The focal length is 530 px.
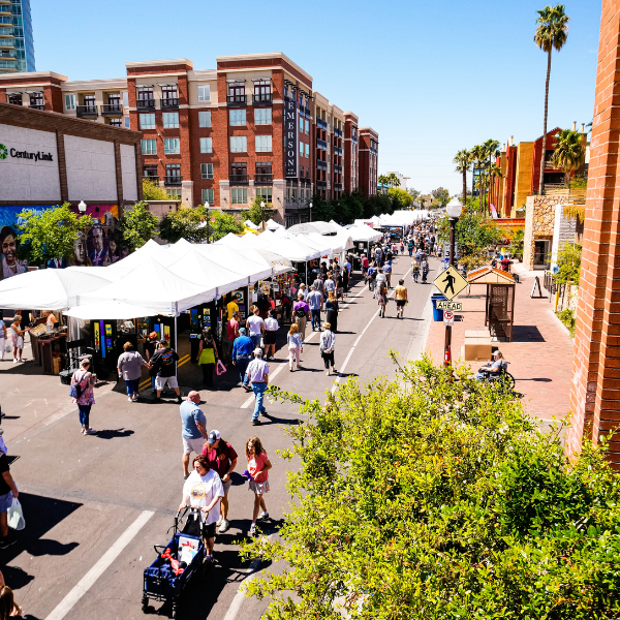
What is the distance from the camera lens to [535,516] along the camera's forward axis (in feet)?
12.1

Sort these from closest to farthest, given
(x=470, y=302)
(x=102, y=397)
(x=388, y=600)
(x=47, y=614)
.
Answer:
1. (x=388, y=600)
2. (x=47, y=614)
3. (x=102, y=397)
4. (x=470, y=302)

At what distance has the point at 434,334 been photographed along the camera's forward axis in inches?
822

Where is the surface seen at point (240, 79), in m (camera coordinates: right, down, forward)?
(-8.03, -26.60, 61.59)

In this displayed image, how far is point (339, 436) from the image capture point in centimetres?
575

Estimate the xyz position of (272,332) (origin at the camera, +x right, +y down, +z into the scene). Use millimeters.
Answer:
(-1202, 708, 17047)

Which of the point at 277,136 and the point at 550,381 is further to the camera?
the point at 277,136

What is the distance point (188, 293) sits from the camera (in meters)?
15.3

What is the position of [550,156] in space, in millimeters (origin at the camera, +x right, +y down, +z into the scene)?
(25610, -16357, 57000)

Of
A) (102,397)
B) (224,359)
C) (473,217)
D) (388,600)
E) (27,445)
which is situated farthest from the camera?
(473,217)

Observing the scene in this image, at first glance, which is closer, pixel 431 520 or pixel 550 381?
pixel 431 520

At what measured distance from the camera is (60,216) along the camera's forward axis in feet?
85.6

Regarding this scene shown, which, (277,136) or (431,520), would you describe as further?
(277,136)

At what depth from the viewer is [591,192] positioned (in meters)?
4.48

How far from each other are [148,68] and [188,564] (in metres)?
67.4

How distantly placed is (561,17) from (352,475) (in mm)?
46341

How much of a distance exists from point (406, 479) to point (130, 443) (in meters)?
8.21

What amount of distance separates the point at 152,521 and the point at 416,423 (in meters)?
5.16

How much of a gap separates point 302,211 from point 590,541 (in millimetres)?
67754

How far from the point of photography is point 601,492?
357cm

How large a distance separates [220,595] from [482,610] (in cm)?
489

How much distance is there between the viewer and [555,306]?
26406mm

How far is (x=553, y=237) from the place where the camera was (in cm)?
3878
